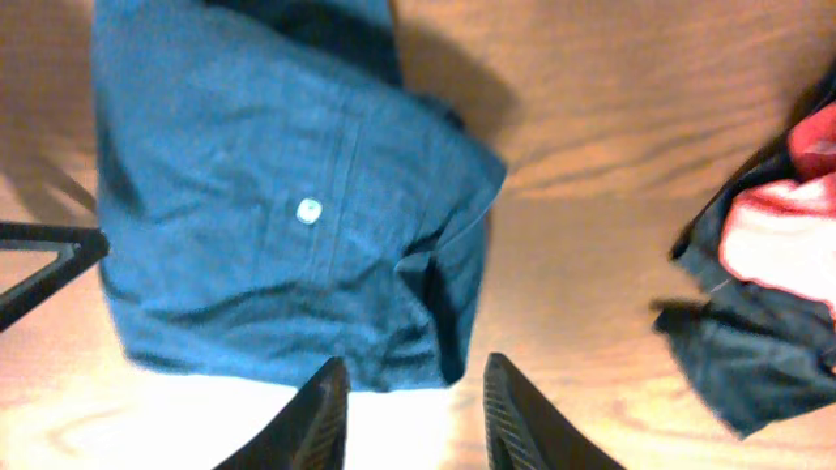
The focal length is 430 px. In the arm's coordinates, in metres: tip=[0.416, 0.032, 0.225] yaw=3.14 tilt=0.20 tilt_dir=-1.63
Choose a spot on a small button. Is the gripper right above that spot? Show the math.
Small button: pixel (308, 210)
Where the gripper would land: (412, 221)
Error right in the image: about -0.069 m
Error up in the image: about 0.007 m
Image right, in the arm's axes = (cos(yaw), sin(yaw)) = (cos(3.14), sin(3.14)) = (-1.000, 0.002)
Image up, in the arm's axes = (-sin(yaw), cos(yaw)) = (-0.002, -1.000)
Move = error right * image right + error up * image up = -0.069 * (-1.000, 0.002) + 0.007 * (-0.002, -1.000) = (0.069, -0.007) m
New position = tip + move = (0.416, 0.032) + (0.069, -0.007) = (0.485, 0.025) m
Distance to move = sqrt(0.069^2 + (-0.007)^2) = 0.069 m
Lined up (within 0.02 m)? 0.069 >= 0.02, so no
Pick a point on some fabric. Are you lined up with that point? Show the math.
Fabric: pixel (301, 183)
Where the gripper would land: (412, 221)
Error right in the image: about -0.072 m
Error up in the image: about 0.026 m
Image right, in the arm's axes = (cos(yaw), sin(yaw)) = (cos(3.14), sin(3.14)) = (-1.000, 0.002)
Image up, in the arm's axes = (-sin(yaw), cos(yaw)) = (-0.002, -1.000)
Move = error right * image right + error up * image up = -0.072 * (-1.000, 0.002) + 0.026 * (-0.002, -1.000) = (0.072, -0.026) m
New position = tip + move = (0.416, 0.032) + (0.072, -0.026) = (0.488, 0.006) m
Distance to move = sqrt(0.072^2 + (-0.026)^2) = 0.077 m
Lined up (within 0.02 m)? 0.077 >= 0.02, so no
